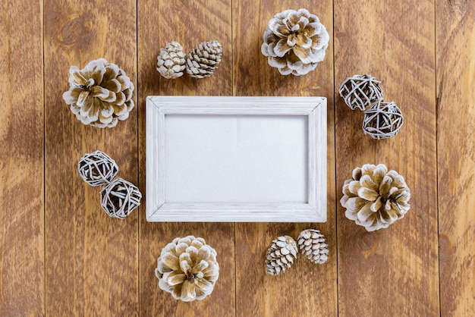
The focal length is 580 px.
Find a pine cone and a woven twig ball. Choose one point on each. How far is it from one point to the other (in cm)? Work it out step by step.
Pine cone: pixel (99, 93), depth ≈ 55.7 cm
Woven twig ball: pixel (360, 91), depth ≈ 57.4 cm
Gap across the image ≈ 25.3 cm
Depth gap = 57.4 − 55.7 = 1.7 cm
Distance = √(gap across the image² + depth gap²) = √(25.3² + 1.7²) = 25.4 cm
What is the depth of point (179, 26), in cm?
60.0
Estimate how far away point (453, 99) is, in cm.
60.8
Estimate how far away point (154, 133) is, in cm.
58.7
